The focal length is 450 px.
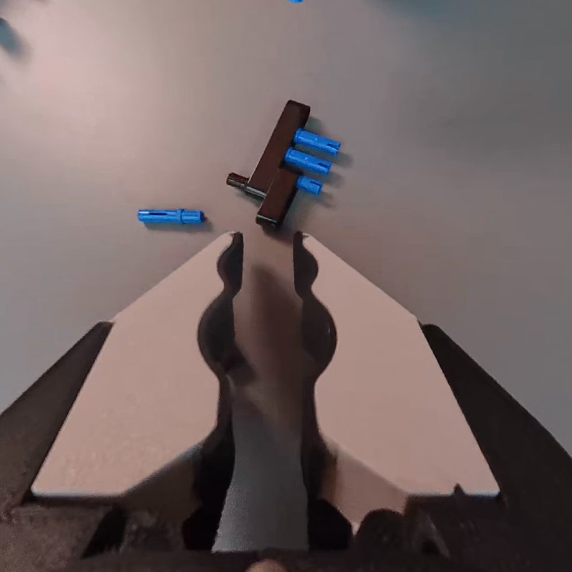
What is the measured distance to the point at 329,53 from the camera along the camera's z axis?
0.17 meters

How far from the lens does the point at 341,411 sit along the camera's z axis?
0.252 ft

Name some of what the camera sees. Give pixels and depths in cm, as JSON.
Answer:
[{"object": "black beam", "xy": [279, 167], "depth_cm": 16.1}, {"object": "matte grey table", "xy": [548, 150], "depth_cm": 15.7}, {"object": "loose blue pin", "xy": [169, 216], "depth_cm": 16.1}]

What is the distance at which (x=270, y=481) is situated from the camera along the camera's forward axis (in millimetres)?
145

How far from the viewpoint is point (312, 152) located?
165 millimetres

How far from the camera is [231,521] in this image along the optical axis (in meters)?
0.14

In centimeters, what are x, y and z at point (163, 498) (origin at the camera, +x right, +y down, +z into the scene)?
(-1.8, 3.1, 6.6)

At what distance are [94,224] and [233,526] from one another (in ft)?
0.38

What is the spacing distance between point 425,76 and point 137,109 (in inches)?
4.37

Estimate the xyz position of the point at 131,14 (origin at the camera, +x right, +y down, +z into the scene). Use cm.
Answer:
(-6.5, -11.4, 18.6)

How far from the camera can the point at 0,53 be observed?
189 mm

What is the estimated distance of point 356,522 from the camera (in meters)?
0.07

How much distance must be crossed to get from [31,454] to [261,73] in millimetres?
155

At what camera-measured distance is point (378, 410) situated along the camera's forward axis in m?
0.08
